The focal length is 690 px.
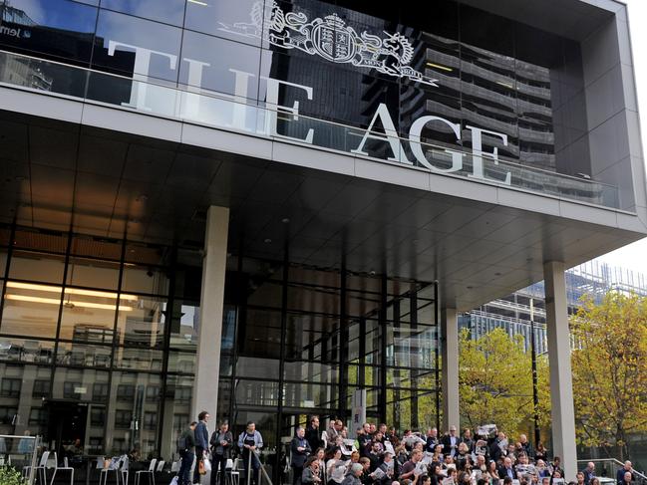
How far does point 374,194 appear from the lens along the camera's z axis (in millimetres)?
17766

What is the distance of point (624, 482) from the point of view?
1864 centimetres

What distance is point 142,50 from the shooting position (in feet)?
55.6

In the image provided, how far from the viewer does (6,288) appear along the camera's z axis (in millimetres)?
21109

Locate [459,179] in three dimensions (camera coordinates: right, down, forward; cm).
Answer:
(352, -163, 1791)

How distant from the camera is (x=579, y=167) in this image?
22.0 m

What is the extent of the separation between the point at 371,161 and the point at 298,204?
2.65 meters

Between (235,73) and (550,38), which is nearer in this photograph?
(235,73)

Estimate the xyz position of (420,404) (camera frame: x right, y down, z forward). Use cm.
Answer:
(338, 568, 2409)

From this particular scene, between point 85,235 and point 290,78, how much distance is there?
863 cm

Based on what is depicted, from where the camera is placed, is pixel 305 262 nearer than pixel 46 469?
No

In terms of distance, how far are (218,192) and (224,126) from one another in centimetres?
256

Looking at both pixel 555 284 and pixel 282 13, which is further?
pixel 555 284

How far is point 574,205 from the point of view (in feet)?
62.8

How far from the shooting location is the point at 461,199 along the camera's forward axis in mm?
17859

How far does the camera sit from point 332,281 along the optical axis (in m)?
24.5

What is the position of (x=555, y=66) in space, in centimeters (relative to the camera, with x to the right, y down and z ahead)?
(776, -590, 2302)

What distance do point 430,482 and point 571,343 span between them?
25.6 meters

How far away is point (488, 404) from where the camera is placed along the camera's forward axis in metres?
38.6

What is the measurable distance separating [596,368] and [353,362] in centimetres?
1233

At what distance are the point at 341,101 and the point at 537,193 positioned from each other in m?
5.92
